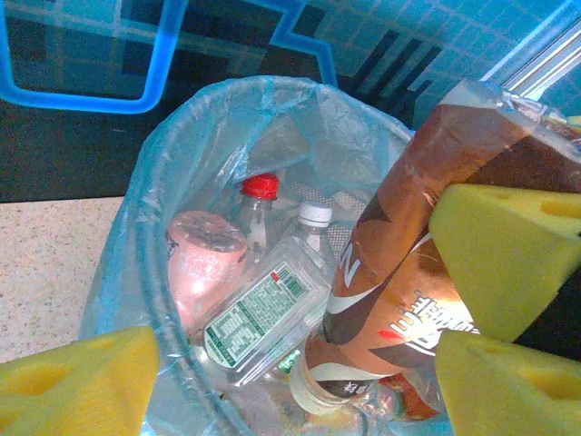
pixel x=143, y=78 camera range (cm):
31.9
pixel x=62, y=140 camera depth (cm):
34.0
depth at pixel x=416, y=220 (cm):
10.8
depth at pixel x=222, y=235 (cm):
26.0
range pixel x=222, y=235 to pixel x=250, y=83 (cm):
10.8
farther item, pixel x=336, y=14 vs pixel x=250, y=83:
pixel x=336, y=14
